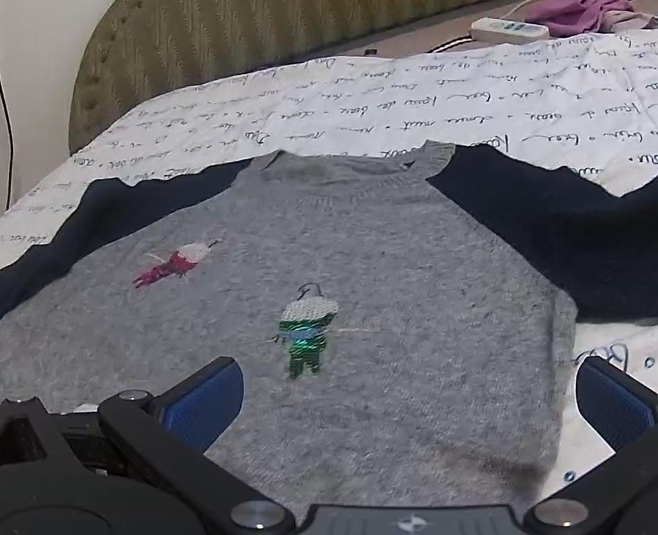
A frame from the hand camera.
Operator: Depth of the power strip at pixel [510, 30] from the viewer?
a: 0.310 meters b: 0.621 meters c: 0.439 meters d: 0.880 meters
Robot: d: 0.880 meters
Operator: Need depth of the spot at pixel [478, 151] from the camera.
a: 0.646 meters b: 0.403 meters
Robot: b: 0.403 meters
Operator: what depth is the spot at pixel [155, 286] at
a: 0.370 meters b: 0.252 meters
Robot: a: 0.370 meters
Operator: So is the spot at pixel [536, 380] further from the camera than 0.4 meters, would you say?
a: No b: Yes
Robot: a: No
